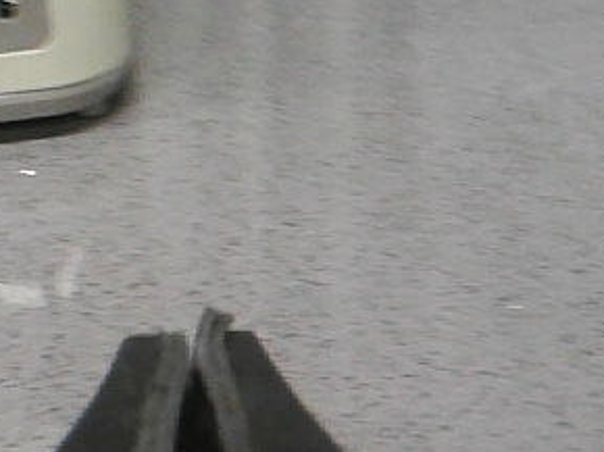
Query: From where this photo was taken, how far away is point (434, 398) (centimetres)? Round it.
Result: 30
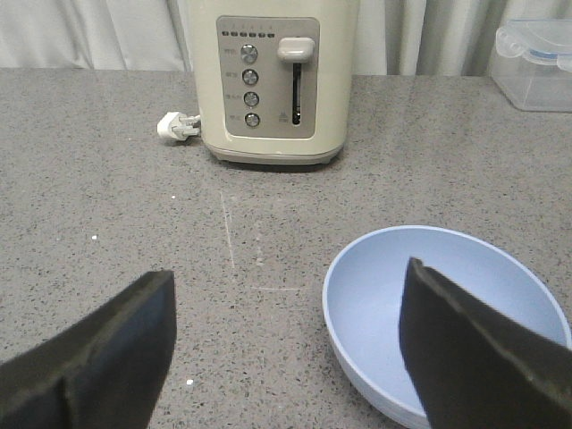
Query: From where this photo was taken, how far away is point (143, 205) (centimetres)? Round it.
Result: 41
